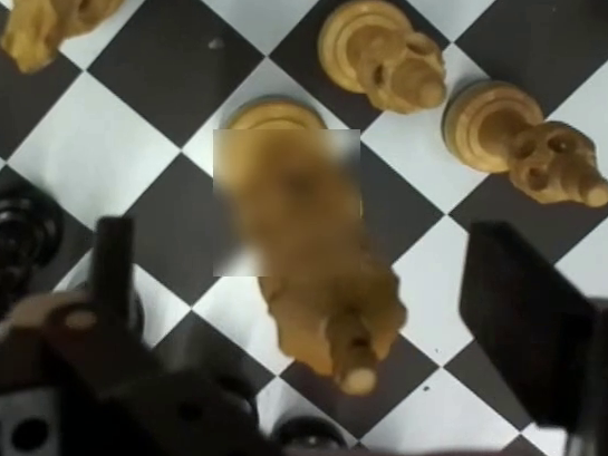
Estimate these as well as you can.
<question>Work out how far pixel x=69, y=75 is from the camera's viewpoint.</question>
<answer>From where the picture was taken, pixel x=69, y=75 is about 9.5 inches away.</answer>
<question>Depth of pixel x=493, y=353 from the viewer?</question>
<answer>Along the camera's viewing axis, pixel x=493, y=353 is 6.5 inches out.</answer>
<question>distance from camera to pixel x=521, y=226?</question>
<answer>From where the picture was taken, pixel x=521, y=226 is about 11.1 inches away.</answer>
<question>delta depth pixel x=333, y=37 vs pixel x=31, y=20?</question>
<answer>The extra depth of pixel x=333, y=37 over pixel x=31, y=20 is 3.5 inches.</answer>
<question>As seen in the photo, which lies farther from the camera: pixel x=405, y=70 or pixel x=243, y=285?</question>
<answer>Measured from the camera, the farther of pixel x=405, y=70 and pixel x=243, y=285 is pixel x=243, y=285.</answer>
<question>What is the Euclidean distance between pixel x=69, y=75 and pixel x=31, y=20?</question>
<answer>Straight-line distance, pixel x=69, y=75 to pixel x=31, y=20: 3.6 inches.</answer>
